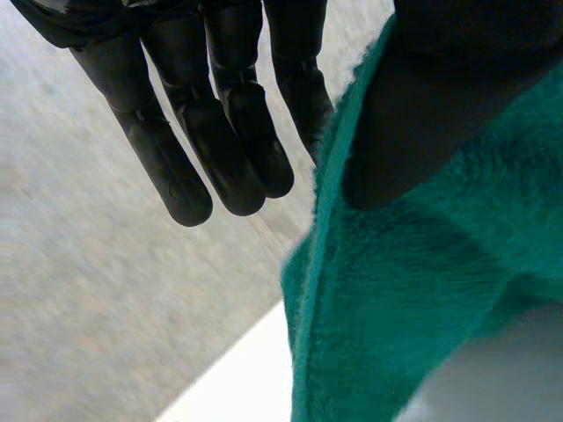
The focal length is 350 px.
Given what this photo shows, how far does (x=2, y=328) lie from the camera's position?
0.459m

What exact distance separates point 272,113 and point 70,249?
15.71 inches

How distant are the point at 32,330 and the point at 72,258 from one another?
106 millimetres

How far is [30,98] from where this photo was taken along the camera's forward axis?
0.498 metres

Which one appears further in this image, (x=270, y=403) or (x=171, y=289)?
(x=171, y=289)

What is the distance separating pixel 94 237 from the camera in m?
0.510

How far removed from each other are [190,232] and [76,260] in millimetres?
167

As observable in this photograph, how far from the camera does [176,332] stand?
0.538m

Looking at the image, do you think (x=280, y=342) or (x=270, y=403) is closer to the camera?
(x=270, y=403)

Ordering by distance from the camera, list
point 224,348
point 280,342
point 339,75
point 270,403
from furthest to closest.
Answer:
point 339,75 → point 224,348 → point 280,342 → point 270,403

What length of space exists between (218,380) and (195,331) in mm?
89

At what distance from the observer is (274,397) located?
360 millimetres

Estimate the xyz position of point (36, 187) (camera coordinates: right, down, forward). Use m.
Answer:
(-0.352, -0.038, 0.490)

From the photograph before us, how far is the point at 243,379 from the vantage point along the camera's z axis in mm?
443

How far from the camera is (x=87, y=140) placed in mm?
520

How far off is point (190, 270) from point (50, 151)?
27.0 cm

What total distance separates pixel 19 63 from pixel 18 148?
0.126 meters

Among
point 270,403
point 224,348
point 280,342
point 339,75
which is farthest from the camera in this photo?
point 339,75

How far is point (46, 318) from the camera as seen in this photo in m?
0.478

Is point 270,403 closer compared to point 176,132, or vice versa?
point 270,403

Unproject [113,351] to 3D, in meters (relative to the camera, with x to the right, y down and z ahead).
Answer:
(-0.248, 0.202, 0.504)

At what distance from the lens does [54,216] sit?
0.494m

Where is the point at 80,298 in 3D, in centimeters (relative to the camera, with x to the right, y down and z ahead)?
(-29.2, 12.2, 49.6)
